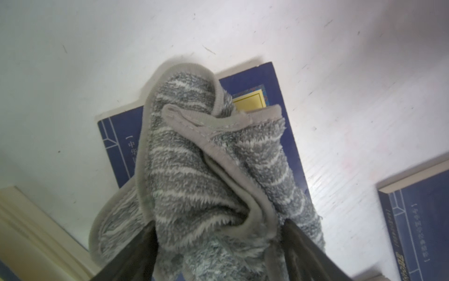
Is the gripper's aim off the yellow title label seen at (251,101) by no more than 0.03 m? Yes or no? no
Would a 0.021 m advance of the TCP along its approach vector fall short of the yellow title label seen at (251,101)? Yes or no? yes
